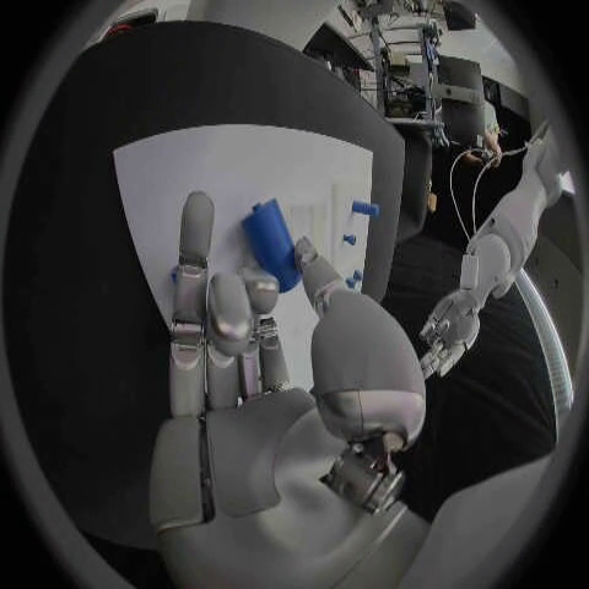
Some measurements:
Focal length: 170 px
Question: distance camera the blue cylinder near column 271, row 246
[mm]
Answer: ~123 millimetres

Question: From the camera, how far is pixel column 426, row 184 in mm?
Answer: ~944 millimetres

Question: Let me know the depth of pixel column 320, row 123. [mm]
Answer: ~160 millimetres

